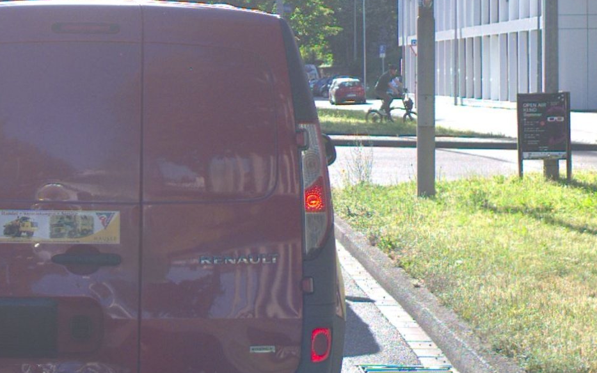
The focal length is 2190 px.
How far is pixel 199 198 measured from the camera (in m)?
7.51

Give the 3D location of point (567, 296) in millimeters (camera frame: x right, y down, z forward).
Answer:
(1638, 662, 13486)

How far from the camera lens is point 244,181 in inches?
295

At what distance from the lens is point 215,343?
24.6 ft

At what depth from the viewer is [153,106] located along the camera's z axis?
750 cm

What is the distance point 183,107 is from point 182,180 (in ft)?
0.84

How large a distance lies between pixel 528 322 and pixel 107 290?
16.5ft

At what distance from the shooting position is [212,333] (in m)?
7.49

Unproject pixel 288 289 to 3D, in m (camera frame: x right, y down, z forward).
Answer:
(-0.03, 0.35, 7.57)

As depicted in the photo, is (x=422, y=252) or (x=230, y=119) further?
(x=422, y=252)

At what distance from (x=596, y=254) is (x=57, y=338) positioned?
9.88 meters

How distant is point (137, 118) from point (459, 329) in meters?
5.36

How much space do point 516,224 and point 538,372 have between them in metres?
8.97

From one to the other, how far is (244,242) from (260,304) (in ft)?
0.72

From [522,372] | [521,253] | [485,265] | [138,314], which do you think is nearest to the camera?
[138,314]

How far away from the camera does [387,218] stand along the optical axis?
67.7 feet

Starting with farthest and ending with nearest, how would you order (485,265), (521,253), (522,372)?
(521,253), (485,265), (522,372)

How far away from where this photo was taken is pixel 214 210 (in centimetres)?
749

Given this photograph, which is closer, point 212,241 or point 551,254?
point 212,241

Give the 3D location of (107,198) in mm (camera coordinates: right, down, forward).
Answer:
(-653, 42, 7487)

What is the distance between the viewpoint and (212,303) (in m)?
7.49

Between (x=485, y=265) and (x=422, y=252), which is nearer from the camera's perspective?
(x=485, y=265)

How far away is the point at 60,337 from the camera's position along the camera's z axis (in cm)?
750
